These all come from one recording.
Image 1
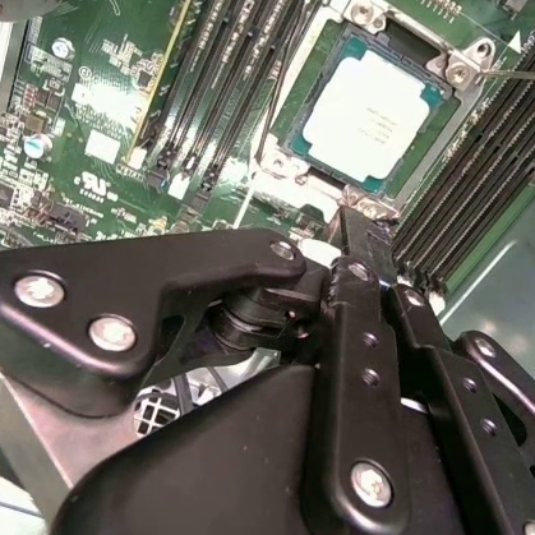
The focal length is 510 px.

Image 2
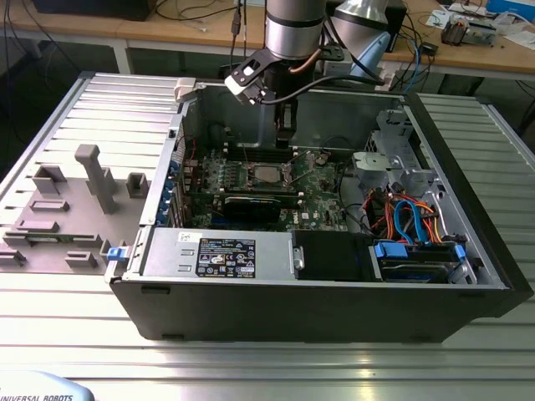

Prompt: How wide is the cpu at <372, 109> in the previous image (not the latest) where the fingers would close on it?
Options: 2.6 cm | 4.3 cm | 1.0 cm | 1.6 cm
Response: 4.3 cm

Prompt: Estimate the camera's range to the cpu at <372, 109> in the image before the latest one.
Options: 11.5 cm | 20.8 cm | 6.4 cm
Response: 20.8 cm

